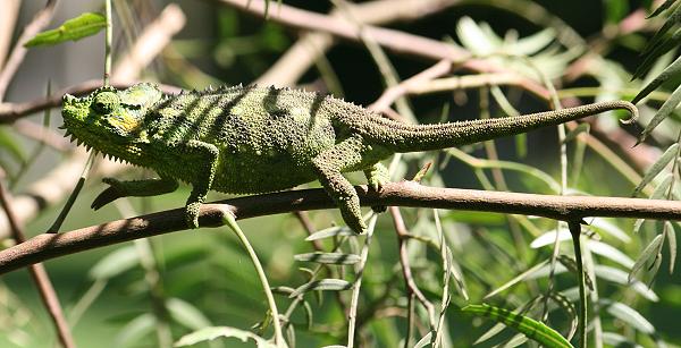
Query: Can u tell how long the green leaf at (70,30) is
Options: 1.9 inches | 3.1 inches | 5.1 inches | 1.2 inches
Result: 1.2 inches
Query: Quick check: width of the green leaf at (70,30)?
Result: 0.3 inches.
Query: What's the real length of the chameleon at (266,142), longest dimension?
Options: 8.0 inches | 4.2 inches
Result: 8.0 inches
